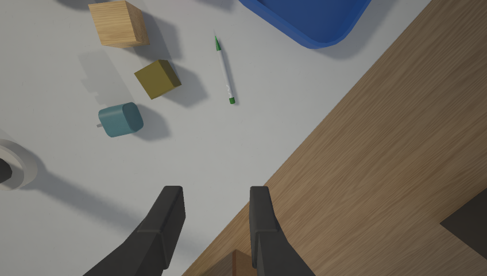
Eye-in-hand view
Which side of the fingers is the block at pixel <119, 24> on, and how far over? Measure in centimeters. left by 13.3 cm
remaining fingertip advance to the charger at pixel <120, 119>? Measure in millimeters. ~192 mm
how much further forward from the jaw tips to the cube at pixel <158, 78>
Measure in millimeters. ~197 mm
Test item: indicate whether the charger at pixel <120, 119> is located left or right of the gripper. left
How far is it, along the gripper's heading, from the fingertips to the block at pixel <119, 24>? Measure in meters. ~0.193 m
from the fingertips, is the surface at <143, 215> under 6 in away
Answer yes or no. no
